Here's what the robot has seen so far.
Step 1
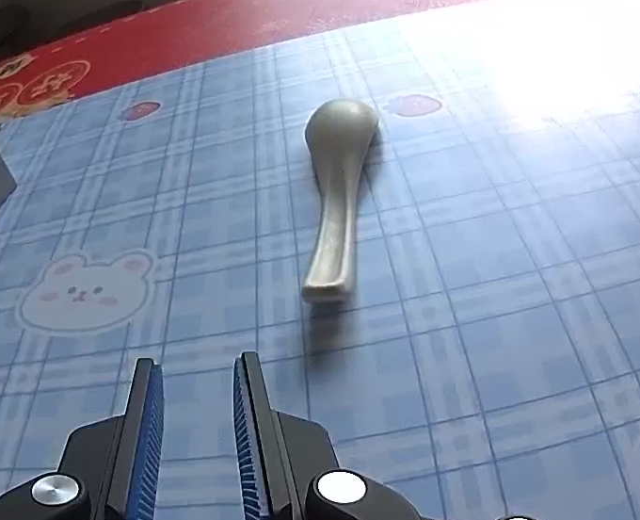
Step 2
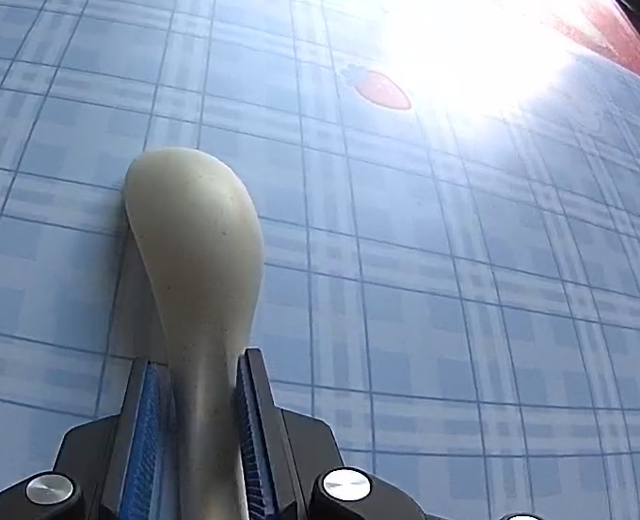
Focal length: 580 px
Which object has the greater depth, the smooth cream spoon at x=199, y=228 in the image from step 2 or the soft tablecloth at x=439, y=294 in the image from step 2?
The soft tablecloth.
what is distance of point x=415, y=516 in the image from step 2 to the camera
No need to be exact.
8cm.
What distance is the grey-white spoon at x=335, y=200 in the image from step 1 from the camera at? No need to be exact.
24cm.
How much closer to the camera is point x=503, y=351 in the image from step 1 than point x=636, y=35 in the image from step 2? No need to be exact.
29cm.
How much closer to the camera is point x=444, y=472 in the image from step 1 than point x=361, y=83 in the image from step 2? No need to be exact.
8cm.
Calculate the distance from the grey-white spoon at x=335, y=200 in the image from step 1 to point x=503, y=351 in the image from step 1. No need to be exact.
10cm.
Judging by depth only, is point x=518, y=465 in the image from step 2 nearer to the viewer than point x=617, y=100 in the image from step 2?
Yes.
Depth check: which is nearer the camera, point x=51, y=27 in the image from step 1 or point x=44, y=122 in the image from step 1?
Point x=44, y=122 in the image from step 1.
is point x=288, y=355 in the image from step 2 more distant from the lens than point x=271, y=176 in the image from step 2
No.
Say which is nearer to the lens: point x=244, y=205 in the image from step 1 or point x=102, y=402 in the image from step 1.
Point x=102, y=402 in the image from step 1.
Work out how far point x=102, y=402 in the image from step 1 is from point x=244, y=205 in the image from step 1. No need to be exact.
11cm.
